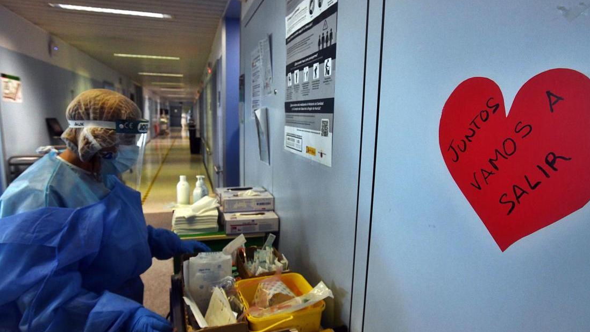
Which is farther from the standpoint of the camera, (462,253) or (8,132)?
(8,132)

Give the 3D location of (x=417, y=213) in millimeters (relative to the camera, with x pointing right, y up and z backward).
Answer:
(280, -109, -786)

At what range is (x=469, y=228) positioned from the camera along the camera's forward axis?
64 cm

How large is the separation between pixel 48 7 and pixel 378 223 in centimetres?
476

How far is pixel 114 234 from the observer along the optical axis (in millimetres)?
1259

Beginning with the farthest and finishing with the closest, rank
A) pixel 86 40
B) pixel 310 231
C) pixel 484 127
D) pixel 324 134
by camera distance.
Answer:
pixel 86 40 → pixel 310 231 → pixel 324 134 → pixel 484 127

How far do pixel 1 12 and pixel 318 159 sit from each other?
15.6 ft

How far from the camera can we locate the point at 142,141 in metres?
1.53

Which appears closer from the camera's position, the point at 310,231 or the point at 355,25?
the point at 355,25

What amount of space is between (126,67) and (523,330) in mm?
10242

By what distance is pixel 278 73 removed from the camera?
1.88 meters

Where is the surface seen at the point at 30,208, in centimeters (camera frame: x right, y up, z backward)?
(-87, -14, -114)

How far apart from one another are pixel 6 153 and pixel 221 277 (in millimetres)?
3891

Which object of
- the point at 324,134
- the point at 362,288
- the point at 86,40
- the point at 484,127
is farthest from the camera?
the point at 86,40

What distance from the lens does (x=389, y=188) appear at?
2.93 ft

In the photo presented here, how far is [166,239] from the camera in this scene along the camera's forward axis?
173cm

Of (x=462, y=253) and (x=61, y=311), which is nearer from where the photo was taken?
(x=462, y=253)

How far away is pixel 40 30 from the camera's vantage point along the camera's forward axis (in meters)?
5.07

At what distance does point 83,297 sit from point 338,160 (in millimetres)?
940

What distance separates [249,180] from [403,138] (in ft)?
7.32

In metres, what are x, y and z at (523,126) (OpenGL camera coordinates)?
(0.36, 0.06, -0.54)

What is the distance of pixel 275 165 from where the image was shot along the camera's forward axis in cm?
205

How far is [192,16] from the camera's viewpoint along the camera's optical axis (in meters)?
4.24
